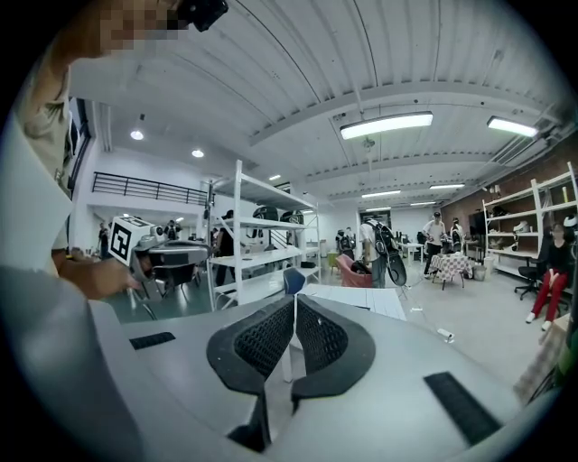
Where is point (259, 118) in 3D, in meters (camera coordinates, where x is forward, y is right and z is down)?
(1.626, -0.492, -1.615)

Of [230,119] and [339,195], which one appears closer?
[230,119]

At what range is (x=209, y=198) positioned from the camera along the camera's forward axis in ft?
4.90

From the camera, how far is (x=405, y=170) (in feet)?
9.76

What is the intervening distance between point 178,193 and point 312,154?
22.822 feet

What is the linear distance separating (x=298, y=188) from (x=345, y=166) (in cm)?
130.6

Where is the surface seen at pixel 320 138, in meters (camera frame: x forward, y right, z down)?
(2.126, 0.470, -1.615)

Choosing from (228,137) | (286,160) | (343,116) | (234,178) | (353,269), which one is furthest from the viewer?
(286,160)

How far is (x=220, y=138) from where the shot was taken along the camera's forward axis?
1831 mm

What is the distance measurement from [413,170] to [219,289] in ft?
16.46

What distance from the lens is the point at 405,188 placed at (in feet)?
12.79

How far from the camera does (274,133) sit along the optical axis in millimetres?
1731

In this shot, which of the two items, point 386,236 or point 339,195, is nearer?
point 386,236

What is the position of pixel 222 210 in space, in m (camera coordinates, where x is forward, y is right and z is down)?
(7.539, -4.224, -1.133)

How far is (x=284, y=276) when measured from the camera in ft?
5.57

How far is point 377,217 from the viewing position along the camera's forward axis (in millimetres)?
5858

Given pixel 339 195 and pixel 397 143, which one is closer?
pixel 397 143

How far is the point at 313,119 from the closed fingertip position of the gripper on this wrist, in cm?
201.3

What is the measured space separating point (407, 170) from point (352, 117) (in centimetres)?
261.2

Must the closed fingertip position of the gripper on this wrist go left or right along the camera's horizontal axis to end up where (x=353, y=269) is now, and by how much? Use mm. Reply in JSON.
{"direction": "right", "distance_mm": 1113}

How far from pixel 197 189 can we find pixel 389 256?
340.51 inches

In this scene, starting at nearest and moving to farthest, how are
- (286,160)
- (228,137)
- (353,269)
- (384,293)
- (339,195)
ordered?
(384,293)
(228,137)
(353,269)
(286,160)
(339,195)

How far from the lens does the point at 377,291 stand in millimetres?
996

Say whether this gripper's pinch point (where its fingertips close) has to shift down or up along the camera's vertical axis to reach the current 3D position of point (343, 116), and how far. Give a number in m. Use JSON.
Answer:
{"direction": "up", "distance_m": 1.682}

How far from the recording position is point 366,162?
2842mm

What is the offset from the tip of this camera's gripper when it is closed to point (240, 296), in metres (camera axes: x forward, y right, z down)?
(1.014, -0.473, 0.555)

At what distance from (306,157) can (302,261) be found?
91.82 inches
